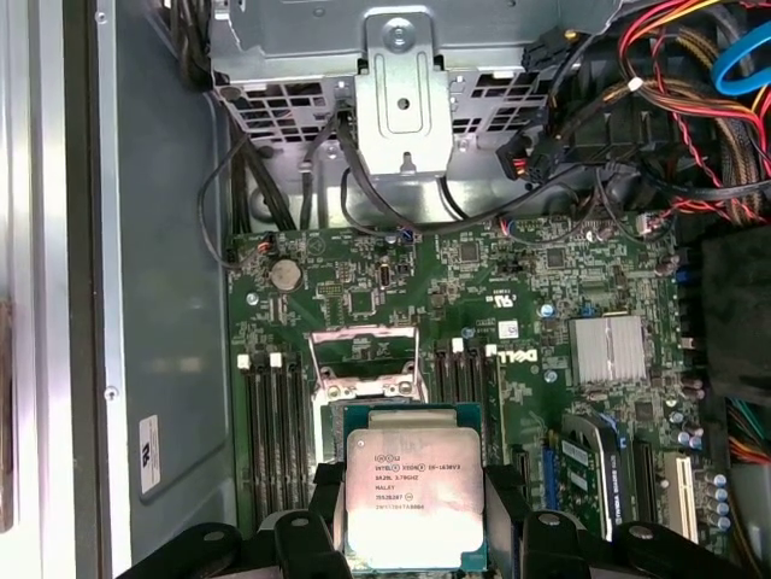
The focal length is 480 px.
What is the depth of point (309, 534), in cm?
9.8
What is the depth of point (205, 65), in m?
0.256
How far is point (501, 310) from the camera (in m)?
0.319
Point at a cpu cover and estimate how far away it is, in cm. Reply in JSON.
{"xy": [362, 349], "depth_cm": 31.6}
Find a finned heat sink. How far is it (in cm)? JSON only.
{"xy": [605, 346], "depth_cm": 31.0}
